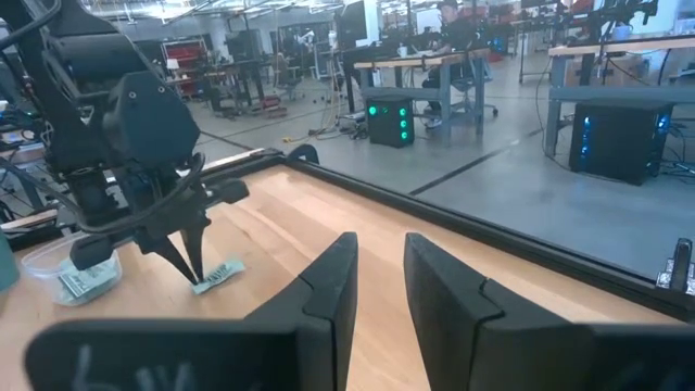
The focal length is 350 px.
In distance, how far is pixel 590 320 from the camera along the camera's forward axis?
292mm

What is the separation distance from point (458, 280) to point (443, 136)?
12.582ft

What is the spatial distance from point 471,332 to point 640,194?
9.194 feet

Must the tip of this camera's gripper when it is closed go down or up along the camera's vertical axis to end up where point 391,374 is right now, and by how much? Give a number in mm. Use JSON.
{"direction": "down", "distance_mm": 122}

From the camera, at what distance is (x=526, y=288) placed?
339 millimetres

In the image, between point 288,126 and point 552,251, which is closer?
point 552,251

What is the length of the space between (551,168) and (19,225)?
3.055m

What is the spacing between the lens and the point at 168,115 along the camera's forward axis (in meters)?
0.309

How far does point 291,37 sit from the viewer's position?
460.6 cm

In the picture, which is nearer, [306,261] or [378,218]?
[306,261]

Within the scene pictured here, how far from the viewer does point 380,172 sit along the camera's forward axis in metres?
3.101

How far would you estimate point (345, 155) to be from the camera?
11.945ft

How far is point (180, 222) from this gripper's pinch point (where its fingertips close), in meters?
0.293

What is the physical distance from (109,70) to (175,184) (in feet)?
0.398

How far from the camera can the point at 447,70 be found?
330.1cm

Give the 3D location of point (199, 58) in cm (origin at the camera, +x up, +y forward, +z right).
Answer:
(174.6, 452.3, -189.4)

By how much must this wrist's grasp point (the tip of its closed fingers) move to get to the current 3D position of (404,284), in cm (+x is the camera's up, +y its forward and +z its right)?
(-7.7, 26.2, 5.1)

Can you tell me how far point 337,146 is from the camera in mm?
3962

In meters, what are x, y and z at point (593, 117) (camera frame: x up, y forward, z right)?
(0.554, 2.556, 1.812)

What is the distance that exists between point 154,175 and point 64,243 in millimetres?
205

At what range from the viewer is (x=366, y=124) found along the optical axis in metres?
4.022

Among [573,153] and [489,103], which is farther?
[489,103]

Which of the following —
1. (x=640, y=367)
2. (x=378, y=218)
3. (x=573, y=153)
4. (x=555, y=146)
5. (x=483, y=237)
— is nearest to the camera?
(x=640, y=367)

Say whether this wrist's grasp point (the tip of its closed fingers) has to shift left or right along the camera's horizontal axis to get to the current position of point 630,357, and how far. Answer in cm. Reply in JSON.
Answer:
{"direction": "right", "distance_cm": 1.8}

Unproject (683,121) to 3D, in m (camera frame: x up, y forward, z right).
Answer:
(0.559, 2.705, 2.614)

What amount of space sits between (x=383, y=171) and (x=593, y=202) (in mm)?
1553

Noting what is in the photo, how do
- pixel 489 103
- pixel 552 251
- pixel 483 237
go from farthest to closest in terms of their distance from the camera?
pixel 489 103 → pixel 483 237 → pixel 552 251
